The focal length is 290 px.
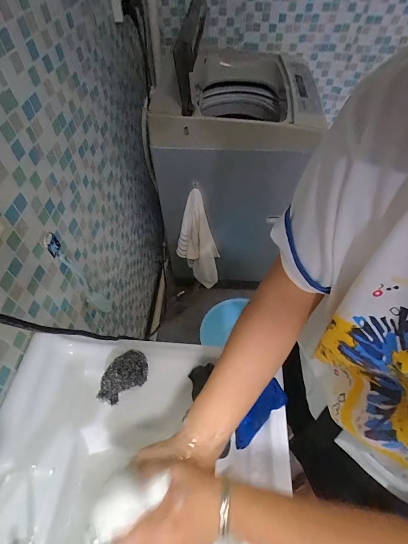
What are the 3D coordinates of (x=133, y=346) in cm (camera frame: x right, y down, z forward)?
(-13.5, 14.3, 56.0)

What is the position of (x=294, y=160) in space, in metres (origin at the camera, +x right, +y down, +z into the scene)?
(0.324, -0.399, 1.043)

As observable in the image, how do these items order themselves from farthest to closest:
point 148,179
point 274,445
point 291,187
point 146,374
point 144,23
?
point 148,179 → point 291,187 → point 144,23 → point 146,374 → point 274,445

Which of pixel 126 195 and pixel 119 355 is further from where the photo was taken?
pixel 126 195

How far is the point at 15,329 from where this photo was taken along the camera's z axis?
49.9cm

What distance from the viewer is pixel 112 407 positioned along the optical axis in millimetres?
514

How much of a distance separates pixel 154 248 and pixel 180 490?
1273 millimetres

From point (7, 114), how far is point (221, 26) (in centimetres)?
94.2

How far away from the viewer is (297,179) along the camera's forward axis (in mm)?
1107

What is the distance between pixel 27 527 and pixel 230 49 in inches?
57.72

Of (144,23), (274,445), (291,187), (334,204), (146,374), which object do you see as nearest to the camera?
(334,204)

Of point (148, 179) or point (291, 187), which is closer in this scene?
point (291, 187)

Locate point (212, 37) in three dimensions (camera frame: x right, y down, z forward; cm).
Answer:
(3.0, -81.1, 100.7)

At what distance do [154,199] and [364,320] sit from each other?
1.184 metres

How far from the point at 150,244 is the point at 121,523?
1.253 meters

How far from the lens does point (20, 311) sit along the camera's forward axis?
1.667ft

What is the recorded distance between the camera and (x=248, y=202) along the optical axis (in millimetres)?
1113

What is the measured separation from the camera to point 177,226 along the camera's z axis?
114.5 centimetres

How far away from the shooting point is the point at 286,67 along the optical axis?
1146 mm

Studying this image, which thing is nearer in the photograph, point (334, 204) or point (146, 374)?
point (334, 204)

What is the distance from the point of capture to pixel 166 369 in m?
0.541

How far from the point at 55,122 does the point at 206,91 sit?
75.5cm

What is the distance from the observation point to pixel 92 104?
2.514 feet
